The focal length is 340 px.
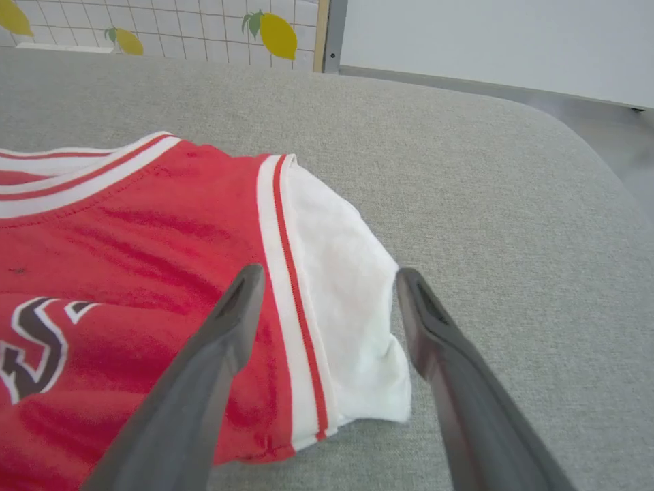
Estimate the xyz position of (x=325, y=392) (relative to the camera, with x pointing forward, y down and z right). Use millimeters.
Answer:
(131, 57, 0)

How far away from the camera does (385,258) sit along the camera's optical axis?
0.516 feet

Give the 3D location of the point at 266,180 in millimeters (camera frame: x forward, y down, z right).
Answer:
(181, -35, -33)

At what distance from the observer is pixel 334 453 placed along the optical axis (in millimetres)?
129

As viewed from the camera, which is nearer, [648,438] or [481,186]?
[648,438]

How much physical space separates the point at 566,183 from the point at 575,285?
108 millimetres

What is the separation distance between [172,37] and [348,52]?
17.88 inches

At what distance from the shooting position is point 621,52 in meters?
0.922

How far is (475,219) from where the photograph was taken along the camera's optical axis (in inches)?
8.64

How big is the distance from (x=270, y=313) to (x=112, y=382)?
65 mm

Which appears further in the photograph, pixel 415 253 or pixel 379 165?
pixel 379 165

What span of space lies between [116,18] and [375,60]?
0.639 m

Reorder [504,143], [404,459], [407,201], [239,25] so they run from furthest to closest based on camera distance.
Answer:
[239,25]
[504,143]
[407,201]
[404,459]

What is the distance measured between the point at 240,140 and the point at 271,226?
0.319 ft

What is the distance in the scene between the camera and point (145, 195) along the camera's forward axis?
0.560 feet

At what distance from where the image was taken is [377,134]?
0.263m

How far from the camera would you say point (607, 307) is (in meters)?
0.194

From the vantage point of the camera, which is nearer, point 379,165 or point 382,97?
point 379,165

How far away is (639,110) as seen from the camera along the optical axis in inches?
47.38

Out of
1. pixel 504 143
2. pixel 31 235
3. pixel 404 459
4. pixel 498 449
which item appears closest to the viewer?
pixel 498 449

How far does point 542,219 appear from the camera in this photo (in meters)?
0.233

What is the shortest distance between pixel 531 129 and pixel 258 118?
249 mm

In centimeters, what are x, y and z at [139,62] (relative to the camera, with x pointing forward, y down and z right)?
(28.8, -16.2, -16.5)
